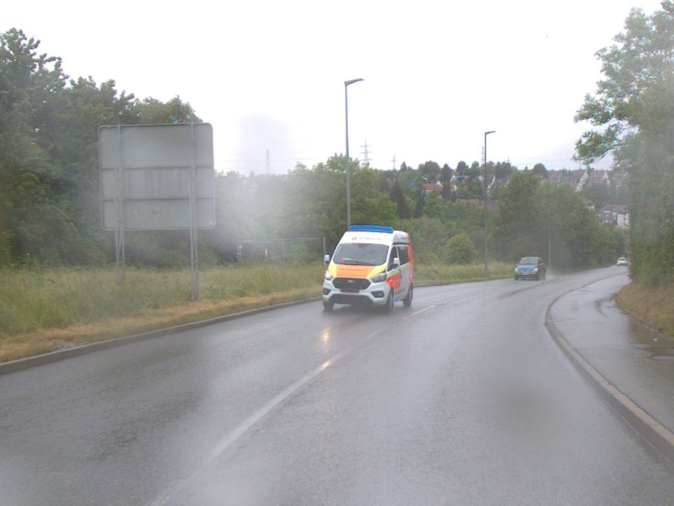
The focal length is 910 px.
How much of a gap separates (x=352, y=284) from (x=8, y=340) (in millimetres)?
13318

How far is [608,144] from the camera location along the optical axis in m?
37.1

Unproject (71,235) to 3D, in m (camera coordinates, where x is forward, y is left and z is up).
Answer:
(39.19, 11.04, 0.68)

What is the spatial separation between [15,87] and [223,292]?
22.8 metres

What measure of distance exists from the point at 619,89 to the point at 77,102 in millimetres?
25034

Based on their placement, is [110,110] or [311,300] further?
[110,110]

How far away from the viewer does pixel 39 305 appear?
52.9 feet

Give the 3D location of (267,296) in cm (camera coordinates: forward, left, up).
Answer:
(2725, 203, -123)

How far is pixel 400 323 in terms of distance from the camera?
865 inches

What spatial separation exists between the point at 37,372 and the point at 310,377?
344cm

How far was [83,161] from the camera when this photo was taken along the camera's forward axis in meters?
44.1

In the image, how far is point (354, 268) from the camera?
2628cm

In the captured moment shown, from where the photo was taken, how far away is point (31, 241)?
3789 centimetres

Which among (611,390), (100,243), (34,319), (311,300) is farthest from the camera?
(100,243)

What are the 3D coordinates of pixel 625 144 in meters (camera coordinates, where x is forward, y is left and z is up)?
(36.99, -12.04, 4.34)

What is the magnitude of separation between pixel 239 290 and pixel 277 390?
16.3 m

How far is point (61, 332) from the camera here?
15.1 metres

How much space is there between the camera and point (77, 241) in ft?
134

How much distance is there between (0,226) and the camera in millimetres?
37902

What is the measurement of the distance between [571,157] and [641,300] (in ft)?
46.7

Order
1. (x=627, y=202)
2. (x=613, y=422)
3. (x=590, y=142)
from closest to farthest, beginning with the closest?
(x=613, y=422), (x=627, y=202), (x=590, y=142)

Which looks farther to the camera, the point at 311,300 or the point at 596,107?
the point at 596,107

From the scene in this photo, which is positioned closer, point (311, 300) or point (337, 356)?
point (337, 356)
